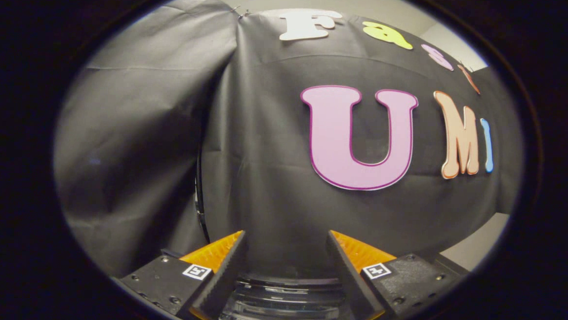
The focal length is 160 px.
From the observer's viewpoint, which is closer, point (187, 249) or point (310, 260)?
point (187, 249)

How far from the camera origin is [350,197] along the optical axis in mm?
363

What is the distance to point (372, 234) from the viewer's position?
34.1 cm

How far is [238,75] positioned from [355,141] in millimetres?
388

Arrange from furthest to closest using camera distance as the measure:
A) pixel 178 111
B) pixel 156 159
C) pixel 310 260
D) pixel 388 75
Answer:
pixel 310 260
pixel 388 75
pixel 178 111
pixel 156 159

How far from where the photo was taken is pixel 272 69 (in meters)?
0.411

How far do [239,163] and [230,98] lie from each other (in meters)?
0.197

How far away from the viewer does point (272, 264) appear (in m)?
0.398

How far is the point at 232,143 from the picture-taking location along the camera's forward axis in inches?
14.73

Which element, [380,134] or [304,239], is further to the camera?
[304,239]

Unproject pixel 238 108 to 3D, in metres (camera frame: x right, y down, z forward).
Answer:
(-0.123, -0.161, 0.401)

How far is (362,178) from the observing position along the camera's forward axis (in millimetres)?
354

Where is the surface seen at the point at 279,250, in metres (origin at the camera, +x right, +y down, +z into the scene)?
(-0.016, 0.302, 0.395)

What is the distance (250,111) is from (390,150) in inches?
15.14

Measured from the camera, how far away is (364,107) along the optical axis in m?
0.342

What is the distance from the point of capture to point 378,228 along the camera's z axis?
0.338 meters

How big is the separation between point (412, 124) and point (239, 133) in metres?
0.449
